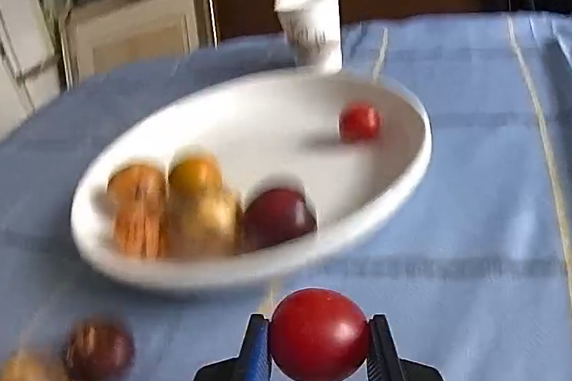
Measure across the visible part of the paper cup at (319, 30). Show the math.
Actual size ≈ 6.4 cm
Endpoints: (283, 32), (341, 29)
Size in the image = √((341 − 283)² + (32 − 29)²) = 58 px
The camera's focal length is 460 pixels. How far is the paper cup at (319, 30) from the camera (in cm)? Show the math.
Depth = focal length × actual size ÷ size in the image = 460 × 6.4 ÷ 58 = 50.8 cm
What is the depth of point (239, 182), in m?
0.332
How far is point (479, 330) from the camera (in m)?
0.201
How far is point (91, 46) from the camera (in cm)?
139.1
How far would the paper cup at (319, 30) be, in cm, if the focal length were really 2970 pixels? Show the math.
Depth = focal length × actual size ÷ size in the image = 2970 × 6.4 ÷ 58 = 327.7 cm
